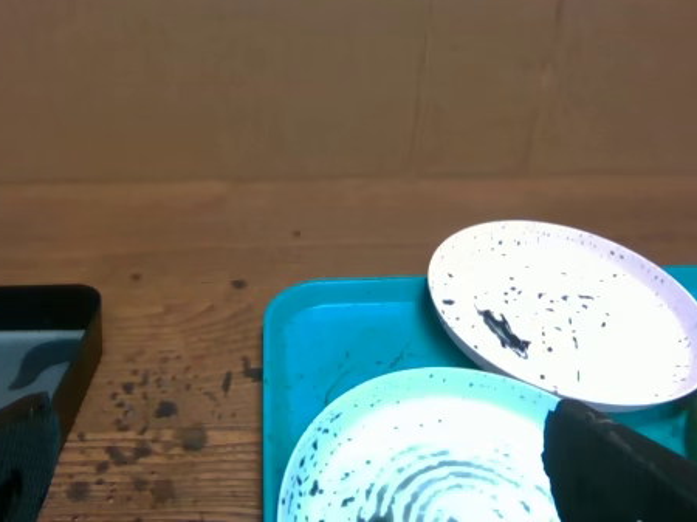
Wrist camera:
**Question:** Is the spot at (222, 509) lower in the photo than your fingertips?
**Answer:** yes

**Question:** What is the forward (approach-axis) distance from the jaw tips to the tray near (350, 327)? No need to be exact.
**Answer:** about 234 mm

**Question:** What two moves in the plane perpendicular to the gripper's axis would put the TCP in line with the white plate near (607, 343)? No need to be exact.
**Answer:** right: 210 mm, down: 139 mm

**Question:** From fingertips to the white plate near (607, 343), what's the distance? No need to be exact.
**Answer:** about 326 mm

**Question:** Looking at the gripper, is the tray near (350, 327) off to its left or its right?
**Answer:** right

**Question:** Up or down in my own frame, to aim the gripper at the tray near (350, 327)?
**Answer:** down

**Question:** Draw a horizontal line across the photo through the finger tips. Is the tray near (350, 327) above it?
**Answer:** yes

